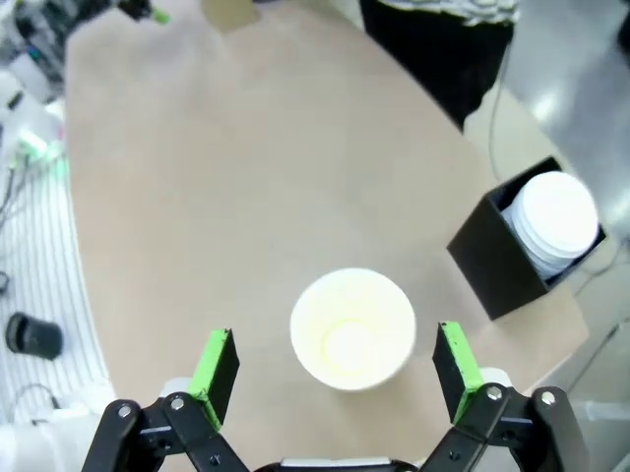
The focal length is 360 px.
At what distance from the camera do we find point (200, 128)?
532 mm

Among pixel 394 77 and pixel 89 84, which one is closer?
pixel 394 77

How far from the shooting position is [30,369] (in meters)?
0.543

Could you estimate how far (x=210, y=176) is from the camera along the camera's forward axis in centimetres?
49.7

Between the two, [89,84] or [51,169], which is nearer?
[89,84]

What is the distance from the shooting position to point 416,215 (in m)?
0.454

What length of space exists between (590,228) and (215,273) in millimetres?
431

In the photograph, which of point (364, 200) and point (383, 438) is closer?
point (383, 438)

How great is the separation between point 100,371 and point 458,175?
0.670 m

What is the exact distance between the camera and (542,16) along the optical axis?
6.108 ft

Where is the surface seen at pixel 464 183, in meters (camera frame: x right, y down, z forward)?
(0.207, -0.085, 0.466)

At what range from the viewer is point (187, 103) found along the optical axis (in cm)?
55.6

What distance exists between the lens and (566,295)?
15.72 inches

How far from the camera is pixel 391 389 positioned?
0.380m

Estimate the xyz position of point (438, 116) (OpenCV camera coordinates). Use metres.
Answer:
(0.190, -0.198, 0.508)

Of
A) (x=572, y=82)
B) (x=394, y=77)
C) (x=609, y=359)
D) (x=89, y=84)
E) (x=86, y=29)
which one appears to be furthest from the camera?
(x=572, y=82)

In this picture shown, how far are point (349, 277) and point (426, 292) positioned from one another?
0.613ft

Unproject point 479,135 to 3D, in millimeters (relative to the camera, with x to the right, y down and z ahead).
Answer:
(766, -511, 1500)

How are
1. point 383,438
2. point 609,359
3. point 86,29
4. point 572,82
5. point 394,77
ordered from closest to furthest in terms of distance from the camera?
1. point 383,438
2. point 394,77
3. point 86,29
4. point 609,359
5. point 572,82

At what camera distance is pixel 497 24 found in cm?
46.2

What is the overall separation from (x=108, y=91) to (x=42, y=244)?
1.223ft

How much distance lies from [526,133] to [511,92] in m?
0.274

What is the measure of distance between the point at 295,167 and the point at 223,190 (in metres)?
0.105
